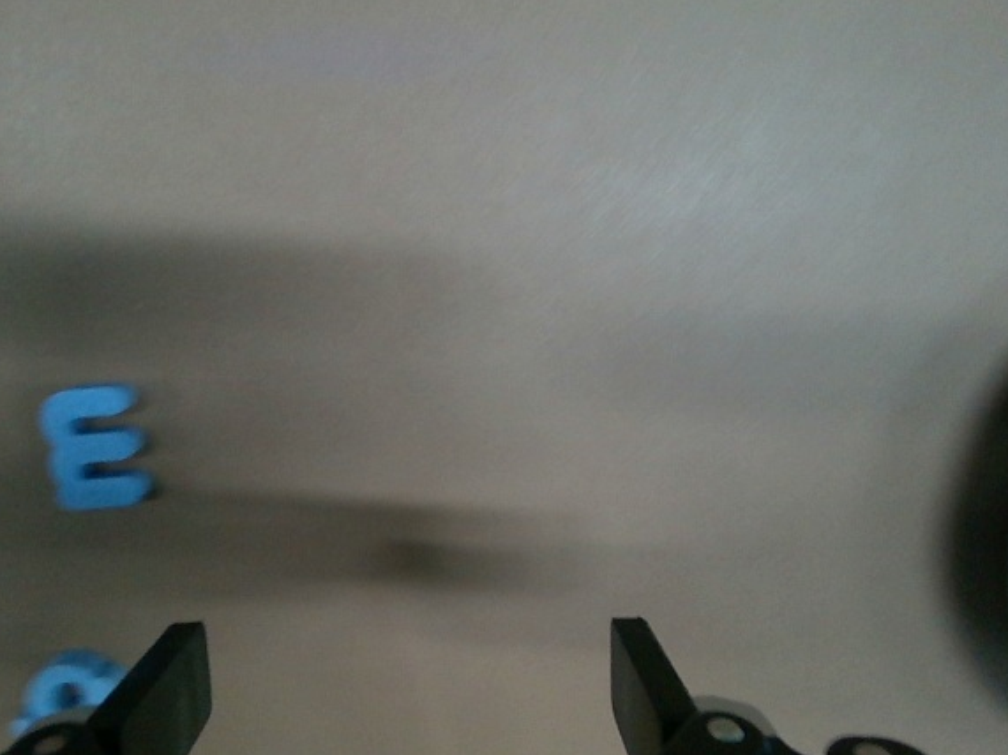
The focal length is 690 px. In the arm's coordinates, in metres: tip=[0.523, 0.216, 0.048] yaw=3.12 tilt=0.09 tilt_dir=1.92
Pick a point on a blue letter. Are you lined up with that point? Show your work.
Blue letter: pixel (85, 487)
Spot straight below the gripper: (414, 536)
Gap right in the image: about -0.095 m
Gap up in the image: about 0.021 m
Image right, in the arm's axes = (cos(yaw), sin(yaw)) = (cos(3.12), sin(3.12)) = (-1.000, 0.022)
Image up, in the arm's axes = (-sin(yaw), cos(yaw)) = (-0.022, -1.000)
Move = gap right * image right + gap up * image up = -0.095 * (-1.000, 0.022) + 0.021 * (-0.022, -1.000) = (0.095, -0.023) m
New position = tip + move = (0.523, 0.216) + (0.095, -0.023) = (0.618, 0.193) m
Length of the move = sqrt(0.095^2 + (-0.023)^2) = 0.098 m
Lined up (within 0.02 m)? 0.098 >= 0.02, so no
